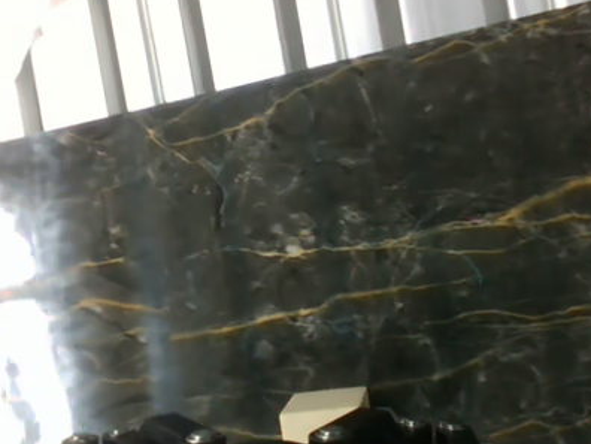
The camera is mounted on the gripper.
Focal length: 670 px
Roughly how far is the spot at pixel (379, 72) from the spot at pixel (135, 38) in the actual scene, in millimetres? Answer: 106mm.
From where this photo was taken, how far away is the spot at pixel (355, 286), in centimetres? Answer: 27.0cm.
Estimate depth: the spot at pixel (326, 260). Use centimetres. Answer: 27.2cm.
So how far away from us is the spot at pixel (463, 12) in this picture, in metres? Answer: 0.265m.
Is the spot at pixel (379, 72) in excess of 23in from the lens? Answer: No.
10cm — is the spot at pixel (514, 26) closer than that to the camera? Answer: No.
